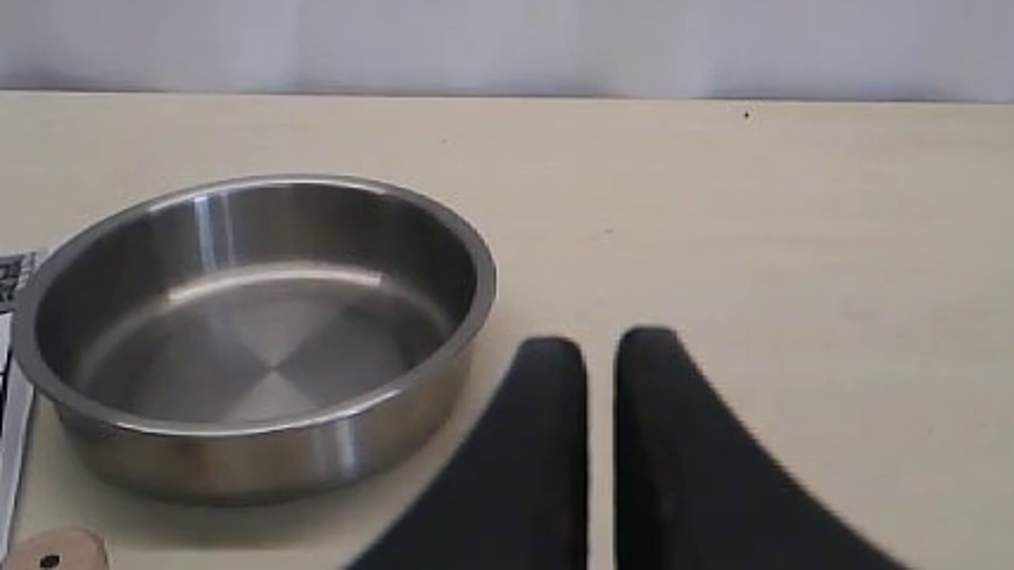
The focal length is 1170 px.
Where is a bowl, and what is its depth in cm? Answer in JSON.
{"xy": [248, 457], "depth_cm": 38.7}
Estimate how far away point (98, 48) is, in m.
0.722
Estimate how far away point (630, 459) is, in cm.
9.8
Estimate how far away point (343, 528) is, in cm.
40.5
